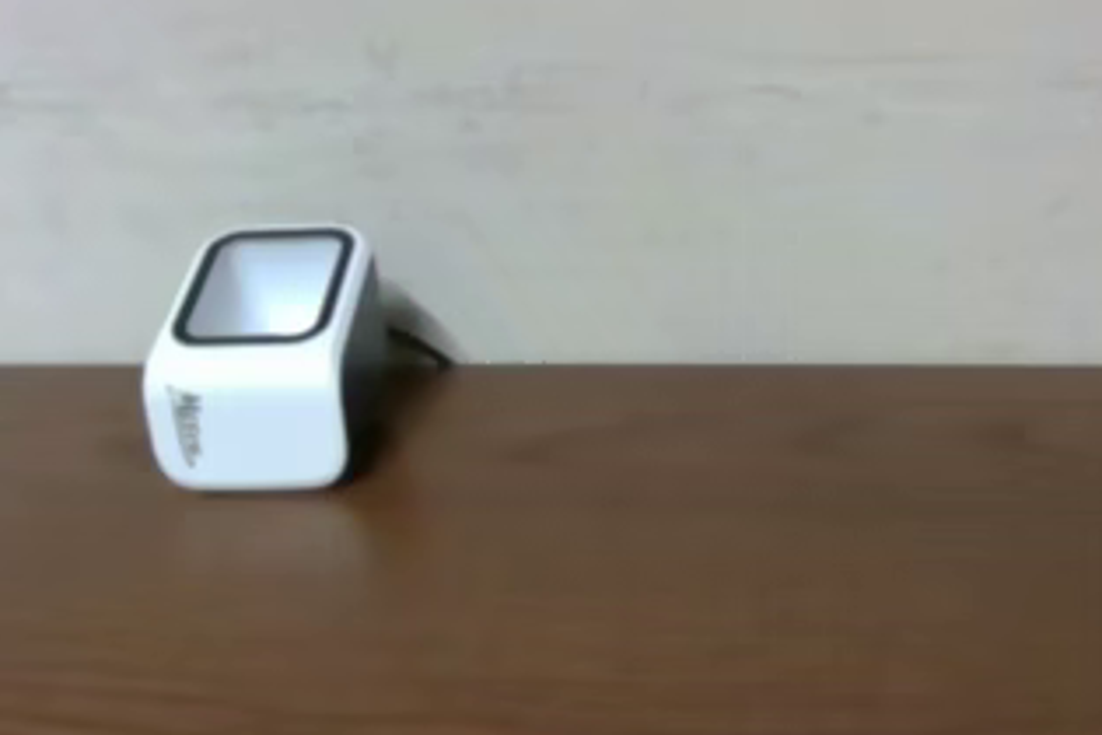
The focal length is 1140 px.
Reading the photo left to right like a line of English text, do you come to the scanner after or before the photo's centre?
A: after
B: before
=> B
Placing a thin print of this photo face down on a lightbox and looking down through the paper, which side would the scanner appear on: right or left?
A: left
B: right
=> B
